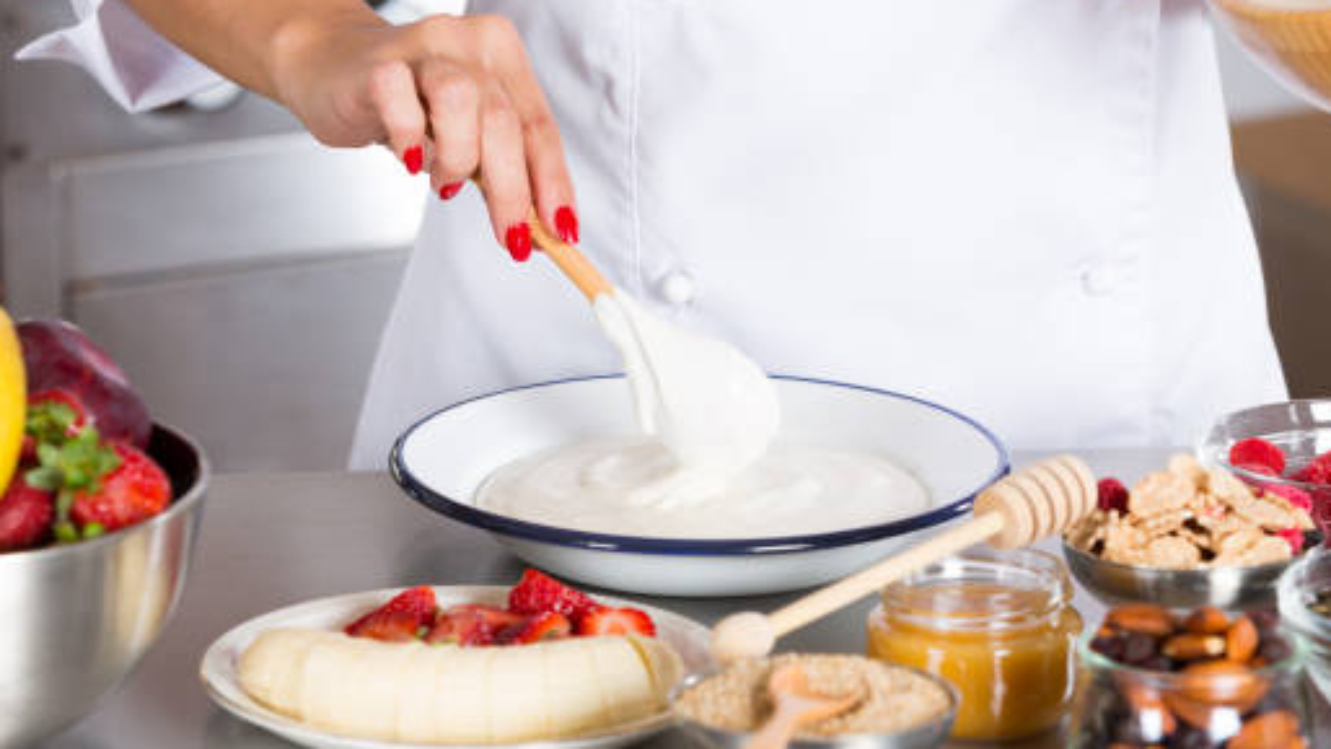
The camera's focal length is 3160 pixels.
the sliced banana size along longest axis - 15.4 centimetres
depth to the sliced banana - 112.3 centimetres
longest side of the wooden honey dipper - 15.7 centimetres
